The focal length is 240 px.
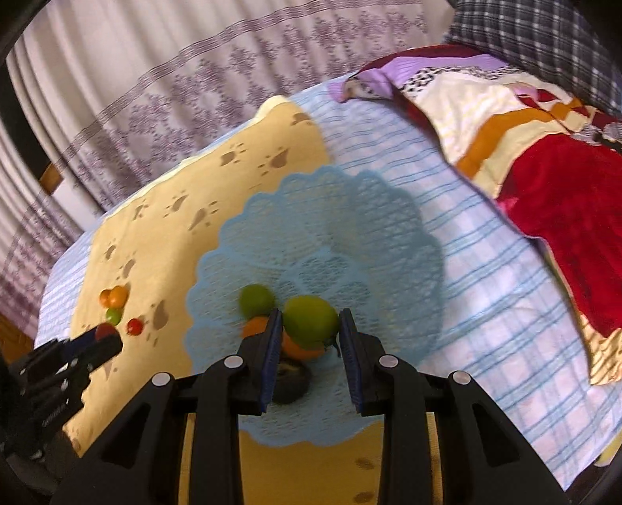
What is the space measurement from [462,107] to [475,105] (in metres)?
0.019

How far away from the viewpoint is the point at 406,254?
0.513ft

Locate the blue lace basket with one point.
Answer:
(351, 217)

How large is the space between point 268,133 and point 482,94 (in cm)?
36.7

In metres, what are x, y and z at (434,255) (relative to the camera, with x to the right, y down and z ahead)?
(0.069, 0.002, 0.124)

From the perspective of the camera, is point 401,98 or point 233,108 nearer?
point 401,98

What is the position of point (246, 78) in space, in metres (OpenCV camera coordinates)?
(-0.217, -0.592, 0.648)

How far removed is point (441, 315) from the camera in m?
0.104

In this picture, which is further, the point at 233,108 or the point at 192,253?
the point at 233,108

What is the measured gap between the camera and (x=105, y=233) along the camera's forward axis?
0.482 meters

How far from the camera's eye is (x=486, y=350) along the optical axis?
12.8 centimetres

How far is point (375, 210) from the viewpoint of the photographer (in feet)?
0.586

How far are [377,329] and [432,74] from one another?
1.066 feet

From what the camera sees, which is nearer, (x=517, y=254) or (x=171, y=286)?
(x=517, y=254)

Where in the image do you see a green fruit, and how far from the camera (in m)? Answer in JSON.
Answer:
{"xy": [310, 323], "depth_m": 0.111}

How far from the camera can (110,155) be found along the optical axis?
0.648 meters

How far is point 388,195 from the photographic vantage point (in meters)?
0.162

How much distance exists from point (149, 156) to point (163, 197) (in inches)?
18.76

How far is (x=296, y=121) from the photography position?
0.399 m
